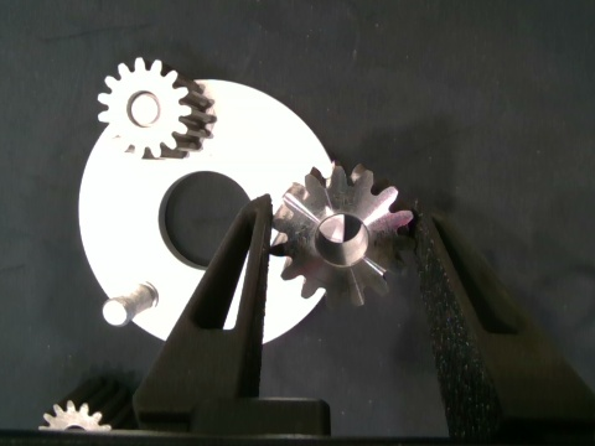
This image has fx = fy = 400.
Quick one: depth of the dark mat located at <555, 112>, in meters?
The camera is 0.179 meters from the dark mat located at <555, 112>.

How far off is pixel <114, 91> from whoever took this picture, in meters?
About 0.166 meters from the camera.

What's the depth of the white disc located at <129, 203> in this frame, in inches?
Maybe 7.8 inches.

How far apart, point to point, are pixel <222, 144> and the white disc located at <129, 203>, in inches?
The distance is about 2.2 inches.

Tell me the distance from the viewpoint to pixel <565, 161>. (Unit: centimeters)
Estimated at 18.2 centimeters.

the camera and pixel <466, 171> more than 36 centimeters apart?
no

